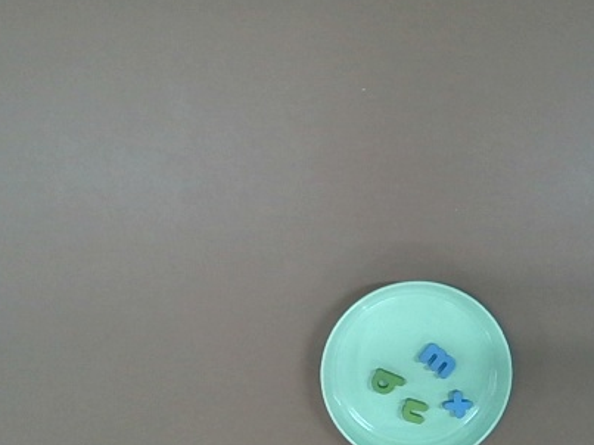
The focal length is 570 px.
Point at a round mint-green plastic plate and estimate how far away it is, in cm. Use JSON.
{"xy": [388, 329], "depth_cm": 61.5}
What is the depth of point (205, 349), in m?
0.624
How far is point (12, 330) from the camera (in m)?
0.623
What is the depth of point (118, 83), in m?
0.597
